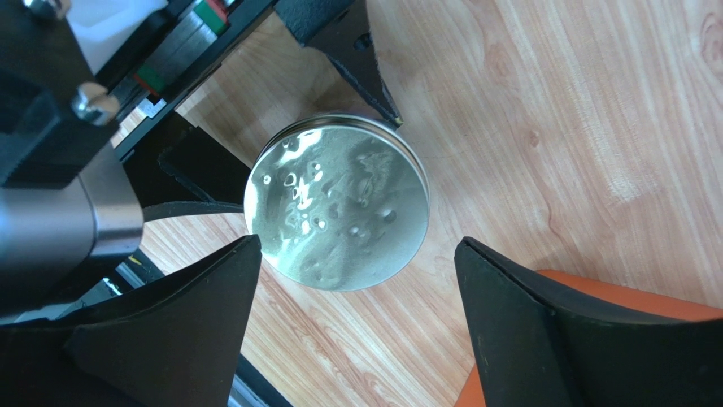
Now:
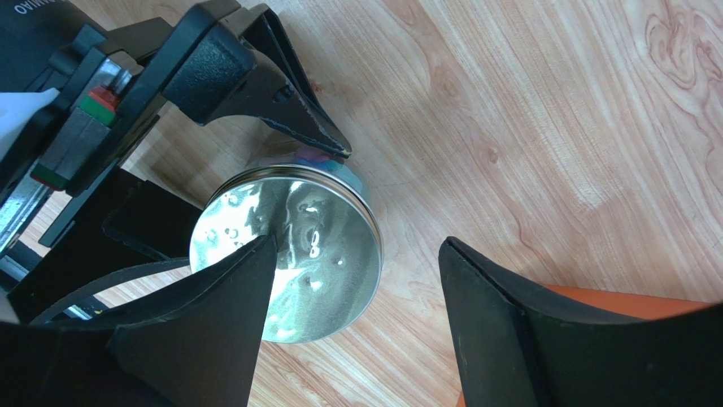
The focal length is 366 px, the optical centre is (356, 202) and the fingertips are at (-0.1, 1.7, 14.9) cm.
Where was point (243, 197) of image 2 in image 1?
[301, 144]
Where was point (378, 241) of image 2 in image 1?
[428, 203]
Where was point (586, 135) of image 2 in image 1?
[627, 128]
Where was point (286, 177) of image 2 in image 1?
[348, 127]
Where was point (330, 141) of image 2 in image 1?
[388, 104]
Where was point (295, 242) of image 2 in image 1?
[347, 192]
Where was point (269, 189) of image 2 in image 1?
[330, 137]
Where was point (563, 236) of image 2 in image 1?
[591, 226]
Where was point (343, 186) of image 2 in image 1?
[402, 144]
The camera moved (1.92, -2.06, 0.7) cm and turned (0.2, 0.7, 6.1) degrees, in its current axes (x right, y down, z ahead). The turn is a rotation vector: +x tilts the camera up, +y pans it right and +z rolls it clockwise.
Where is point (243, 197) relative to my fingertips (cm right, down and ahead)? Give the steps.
In image 1: (301, 144)
Lens distortion: small
With the camera's turn undone = (301, 144) rotated by (-0.2, -0.7, -6.1) degrees = (291, 152)
Parallax in x = 291 - 243 = 48 px
Pixels from centre = 291 - 356 = -65 px
Depth = (focal length * move right - pixels from centre * move ahead) / parallax = (366 * 1.92 - (-65) * 0.7) / 48 = (702.72 - (-45.5)) / 48 = 748.22 / 48 = 15.6 cm
Right of the camera = (x - centre x) * depth / focal length = (243 - 356) * 15.6 / 366 = -4.8 cm
Down from the camera = (y - centre y) * depth / focal length = (197 - 202) * 15.6 / 366 = -0.2 cm
Offset = (right, down, depth) - fingertips = (-4.8, -0.2, 15.6) - (-0.1, 1.7, 14.9) = (-4.7, -1.9, 0.7) cm
Would the fingertips close on that exact spot? no
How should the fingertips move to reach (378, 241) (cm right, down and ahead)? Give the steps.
In image 1: (428, 203)
Lens distortion: small
With the camera's turn undone = (428, 203) rotated by (-0.2, -0.7, -6.1) degrees = (423, 197)
Parallax in x = 423 - 378 = 45 px
Pixels from centre = 423 - 356 = 67 px
Depth = (focal length * move right - pixels from centre * move ahead) / parallax = (366 * 1.92 - 67 * 0.7) / 45 = (702.72 - 46.9) / 45 = 655.82 / 45 = 14.6 cm
Right of the camera = (x - centre x) * depth / focal length = (378 - 356) * 14.6 / 366 = 0.9 cm
Down from the camera = (y - centre y) * depth / focal length = (241 - 202) * 14.6 / 366 = 1.6 cm
Offset = (right, down, depth) - fingertips = (0.9, 1.6, 14.6) - (-0.1, 1.7, 14.9) = (1.0, -0.1, -0.3) cm
Would the fingertips close on that exact spot? yes
